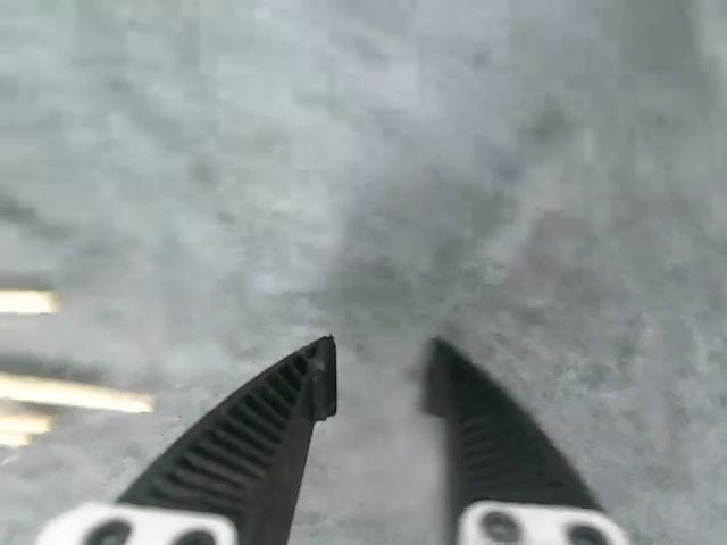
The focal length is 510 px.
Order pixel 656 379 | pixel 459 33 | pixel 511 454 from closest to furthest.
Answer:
pixel 511 454
pixel 459 33
pixel 656 379

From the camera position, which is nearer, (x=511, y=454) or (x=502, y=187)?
(x=511, y=454)

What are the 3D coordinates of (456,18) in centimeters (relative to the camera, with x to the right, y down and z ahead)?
(1.7, -5.5, 11.2)

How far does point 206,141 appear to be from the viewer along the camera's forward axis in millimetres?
118

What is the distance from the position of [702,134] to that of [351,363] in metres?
0.099

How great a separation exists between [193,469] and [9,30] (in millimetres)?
104

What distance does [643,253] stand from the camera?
12.5 cm

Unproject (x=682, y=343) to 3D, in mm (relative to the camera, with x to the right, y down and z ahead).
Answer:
(78, 18, 132)

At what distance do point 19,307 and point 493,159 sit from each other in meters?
0.118

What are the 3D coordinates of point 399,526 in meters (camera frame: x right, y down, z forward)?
(0.007, 0.073, 0.148)

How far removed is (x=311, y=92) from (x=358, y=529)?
0.120 m

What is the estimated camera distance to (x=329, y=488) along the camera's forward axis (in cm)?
14.4

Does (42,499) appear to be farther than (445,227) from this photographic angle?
Yes

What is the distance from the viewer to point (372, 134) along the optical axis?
0.119 meters

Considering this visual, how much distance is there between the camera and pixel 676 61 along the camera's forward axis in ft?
0.371

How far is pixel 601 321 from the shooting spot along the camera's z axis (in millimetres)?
130

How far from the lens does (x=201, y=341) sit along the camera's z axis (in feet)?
0.432

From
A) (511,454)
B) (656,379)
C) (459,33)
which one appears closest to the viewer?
(511,454)

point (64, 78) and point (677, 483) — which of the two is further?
point (677, 483)

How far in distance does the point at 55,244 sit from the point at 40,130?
0.088 ft

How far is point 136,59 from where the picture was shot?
0.113 metres

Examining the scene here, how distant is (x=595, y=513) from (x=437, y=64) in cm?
9.3

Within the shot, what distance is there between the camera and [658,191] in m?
0.121
